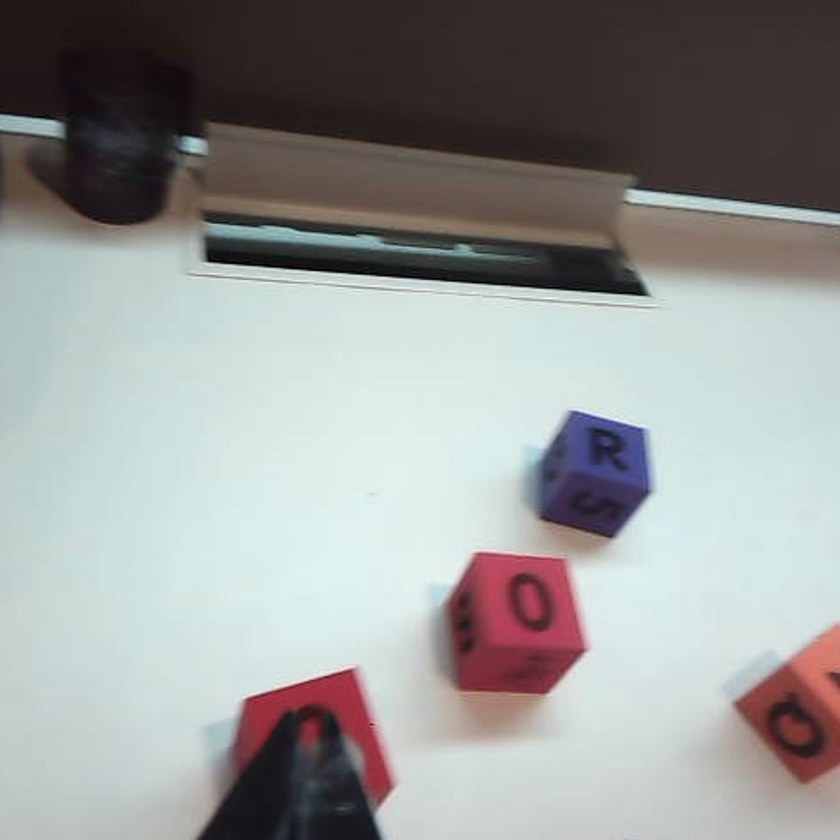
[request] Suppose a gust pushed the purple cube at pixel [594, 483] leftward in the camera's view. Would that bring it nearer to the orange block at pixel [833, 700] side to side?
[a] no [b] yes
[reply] [a]
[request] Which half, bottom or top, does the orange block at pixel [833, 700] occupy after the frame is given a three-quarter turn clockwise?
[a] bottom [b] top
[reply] [b]
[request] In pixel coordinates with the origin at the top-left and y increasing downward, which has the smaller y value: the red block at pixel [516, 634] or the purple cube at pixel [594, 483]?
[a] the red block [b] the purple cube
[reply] [b]
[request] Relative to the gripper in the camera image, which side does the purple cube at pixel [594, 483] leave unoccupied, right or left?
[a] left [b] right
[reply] [a]
